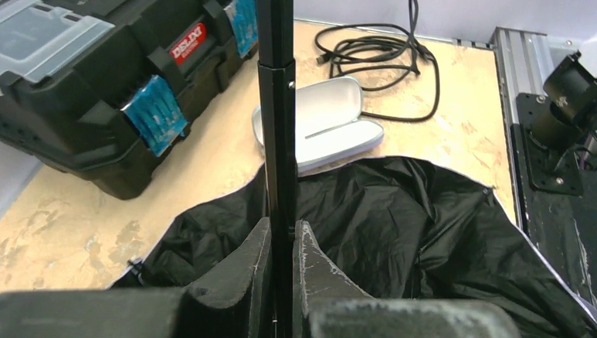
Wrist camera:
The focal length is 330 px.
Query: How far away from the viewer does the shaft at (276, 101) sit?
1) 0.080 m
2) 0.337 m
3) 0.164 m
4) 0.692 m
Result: 1
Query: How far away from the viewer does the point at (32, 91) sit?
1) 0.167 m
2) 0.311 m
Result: 2
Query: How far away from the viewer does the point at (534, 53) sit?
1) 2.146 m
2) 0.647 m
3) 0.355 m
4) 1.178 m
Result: 2
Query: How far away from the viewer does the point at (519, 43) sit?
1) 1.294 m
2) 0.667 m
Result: 2
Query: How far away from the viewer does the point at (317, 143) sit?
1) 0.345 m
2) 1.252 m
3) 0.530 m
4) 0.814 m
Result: 3
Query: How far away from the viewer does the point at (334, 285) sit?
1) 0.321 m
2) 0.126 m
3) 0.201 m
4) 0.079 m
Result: 4
